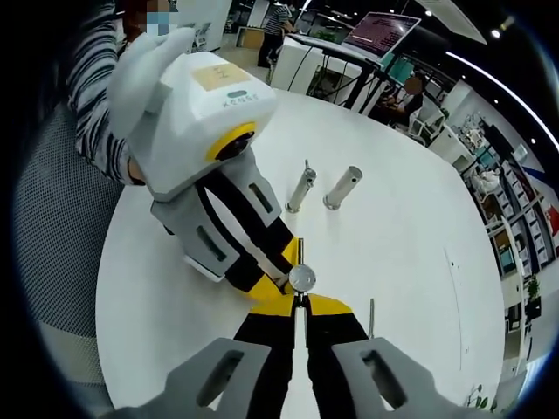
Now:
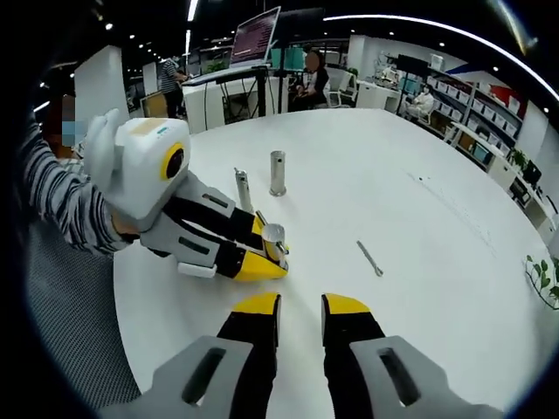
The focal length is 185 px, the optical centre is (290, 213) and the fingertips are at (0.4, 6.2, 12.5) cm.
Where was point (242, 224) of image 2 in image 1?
[276, 238]
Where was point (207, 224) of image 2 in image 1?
[240, 218]
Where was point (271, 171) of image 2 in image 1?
[338, 182]
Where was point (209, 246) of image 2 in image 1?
[227, 252]
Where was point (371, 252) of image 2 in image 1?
[375, 315]
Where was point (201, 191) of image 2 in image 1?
[251, 178]
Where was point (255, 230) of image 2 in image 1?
[286, 253]
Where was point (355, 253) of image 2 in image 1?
[364, 308]
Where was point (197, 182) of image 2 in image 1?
[253, 165]
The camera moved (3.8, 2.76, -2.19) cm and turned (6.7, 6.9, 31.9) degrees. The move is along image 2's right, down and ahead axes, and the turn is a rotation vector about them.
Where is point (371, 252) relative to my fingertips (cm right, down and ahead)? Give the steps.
Same point in image 1: (375, 315)
Lens distortion: too large to triangulate
Depth ≈ 20.8 cm
Right of the camera ≈ 9.9 cm
Down from the camera ≈ 4.8 cm
Offset = (right, down, depth) − fingertips = (9.9, 4.8, 20.8) − (0.4, 6.2, 12.5) = (9.5, -1.4, 8.3) cm
Between the fingers? no
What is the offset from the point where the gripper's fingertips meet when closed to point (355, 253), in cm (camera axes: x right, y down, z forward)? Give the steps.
Same point in image 1: (364, 308)
Lens distortion: too large to triangulate
Depth ≈ 20.7 cm
Right of the camera ≈ 7.7 cm
Down from the camera ≈ 4.8 cm
Offset = (right, down, depth) − fingertips = (7.7, 4.8, 20.7) − (0.4, 6.2, 12.5) = (7.3, -1.4, 8.2) cm
Between the fingers? no
